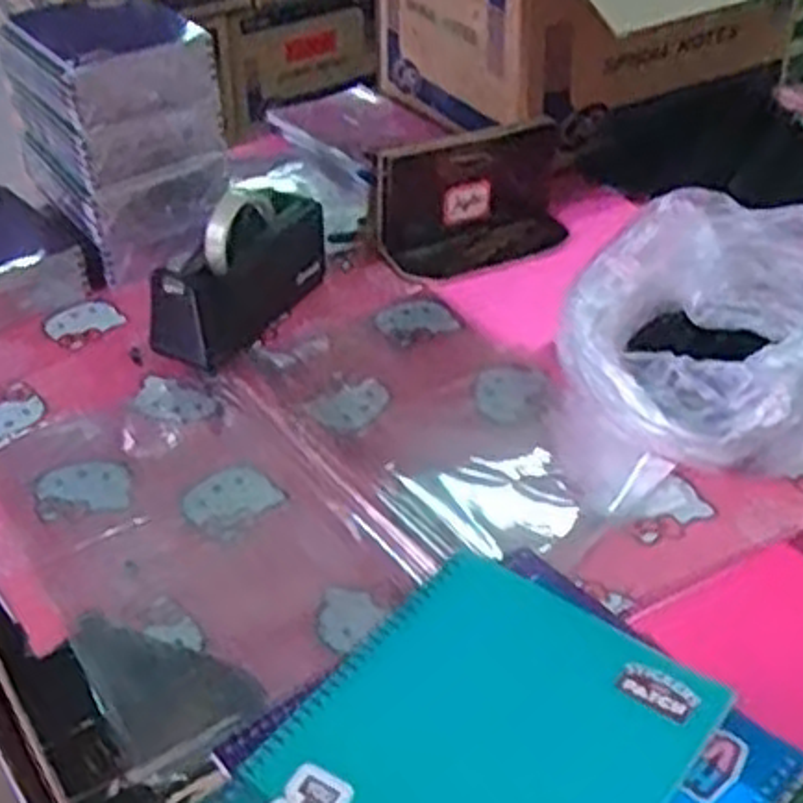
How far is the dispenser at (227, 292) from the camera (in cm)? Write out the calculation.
Edges: (310, 196), (162, 355)
Actual span ≈ 21.3 cm
Apparent span = sqrt((310 - 162)^2 + (355 - 196)^2) = 217 px
Focal length ≈ 1080 px
Distance = focal length * actual span / apparent span = 1080 * 21.3 / 217 = 106.0 cm
